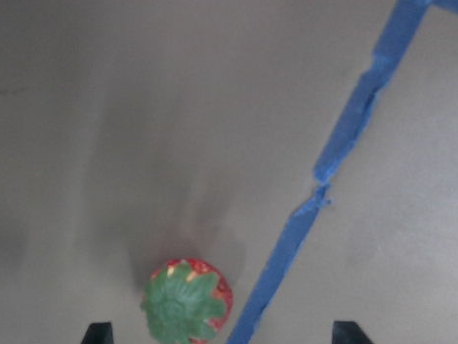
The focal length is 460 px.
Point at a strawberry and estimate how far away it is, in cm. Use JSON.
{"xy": [187, 303], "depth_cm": 14.7}
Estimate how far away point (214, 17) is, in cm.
12.1
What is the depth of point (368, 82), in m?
0.136
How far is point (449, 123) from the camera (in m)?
0.146
